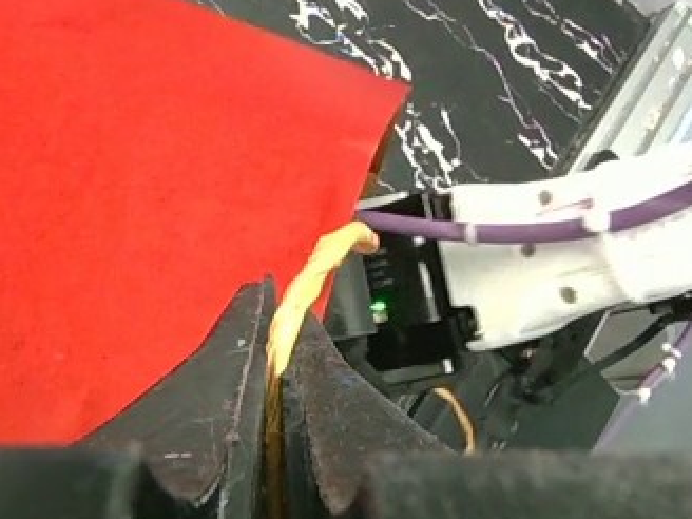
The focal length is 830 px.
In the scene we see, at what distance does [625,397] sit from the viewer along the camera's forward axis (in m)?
0.622

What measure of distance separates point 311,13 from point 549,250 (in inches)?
12.19

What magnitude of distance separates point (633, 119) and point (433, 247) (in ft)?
1.375

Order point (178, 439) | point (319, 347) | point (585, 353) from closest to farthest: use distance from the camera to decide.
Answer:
point (178, 439), point (319, 347), point (585, 353)

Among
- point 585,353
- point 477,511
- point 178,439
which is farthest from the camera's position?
point 585,353

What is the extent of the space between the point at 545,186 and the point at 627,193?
32mm

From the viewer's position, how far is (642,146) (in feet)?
2.245

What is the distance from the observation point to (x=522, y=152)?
619 millimetres

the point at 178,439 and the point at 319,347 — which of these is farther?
the point at 319,347

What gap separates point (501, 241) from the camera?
0.311 metres

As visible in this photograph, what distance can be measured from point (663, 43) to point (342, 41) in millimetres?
322

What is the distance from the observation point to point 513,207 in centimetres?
31.5

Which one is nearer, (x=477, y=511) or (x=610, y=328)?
(x=477, y=511)

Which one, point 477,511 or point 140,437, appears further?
point 140,437

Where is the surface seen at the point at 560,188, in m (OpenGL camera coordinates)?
(0.077, 0.026, -0.306)

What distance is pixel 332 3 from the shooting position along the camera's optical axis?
0.561m

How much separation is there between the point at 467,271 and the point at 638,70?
453mm

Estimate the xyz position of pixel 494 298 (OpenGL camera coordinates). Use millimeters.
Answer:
(56, -14, -321)

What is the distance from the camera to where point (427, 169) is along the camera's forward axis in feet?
1.883

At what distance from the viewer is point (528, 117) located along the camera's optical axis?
0.630m

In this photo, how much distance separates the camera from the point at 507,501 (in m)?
0.033

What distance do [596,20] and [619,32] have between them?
2.6cm

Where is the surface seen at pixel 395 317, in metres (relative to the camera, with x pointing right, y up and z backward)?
(0.020, -0.024, -0.349)
